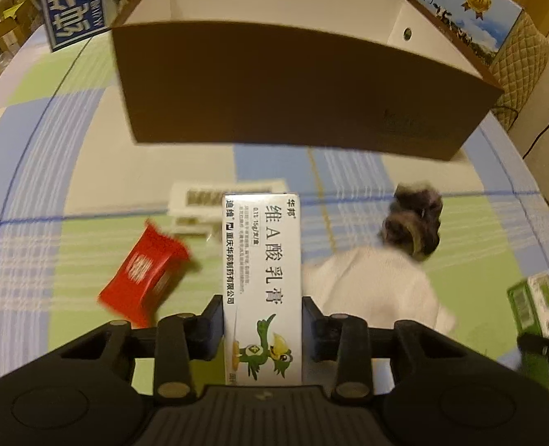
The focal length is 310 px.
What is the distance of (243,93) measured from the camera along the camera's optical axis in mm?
217

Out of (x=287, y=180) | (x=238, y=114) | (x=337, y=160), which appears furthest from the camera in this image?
(x=337, y=160)

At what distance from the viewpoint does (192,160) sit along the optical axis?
0.251m

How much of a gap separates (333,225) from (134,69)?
19.4cm

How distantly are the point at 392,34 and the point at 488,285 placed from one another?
0.383m

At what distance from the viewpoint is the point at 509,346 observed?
8.18 inches

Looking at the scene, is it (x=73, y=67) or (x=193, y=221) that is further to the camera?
(x=73, y=67)

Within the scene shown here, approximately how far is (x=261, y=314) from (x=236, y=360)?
2.3 centimetres

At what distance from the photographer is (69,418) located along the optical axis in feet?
0.135

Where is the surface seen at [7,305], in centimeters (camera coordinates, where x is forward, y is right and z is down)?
(15.8, -20.0, 6.1)

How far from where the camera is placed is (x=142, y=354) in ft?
0.291

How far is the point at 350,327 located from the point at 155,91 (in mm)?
206

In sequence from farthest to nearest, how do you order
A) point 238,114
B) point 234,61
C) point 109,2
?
point 109,2
point 238,114
point 234,61

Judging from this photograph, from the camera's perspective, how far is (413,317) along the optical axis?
158 mm

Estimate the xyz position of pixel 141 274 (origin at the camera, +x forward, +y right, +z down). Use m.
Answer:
(0.173, -0.081, 0.031)

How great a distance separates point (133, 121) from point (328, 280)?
0.643 ft

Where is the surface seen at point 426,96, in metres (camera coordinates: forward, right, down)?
(0.225, 0.132, -0.109)

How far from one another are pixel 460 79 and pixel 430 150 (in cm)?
9.8

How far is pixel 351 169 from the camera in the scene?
0.276 metres

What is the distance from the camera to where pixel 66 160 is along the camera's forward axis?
0.229 meters

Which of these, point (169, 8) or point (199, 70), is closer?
point (199, 70)

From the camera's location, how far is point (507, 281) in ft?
0.804

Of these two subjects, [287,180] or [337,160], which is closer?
[287,180]
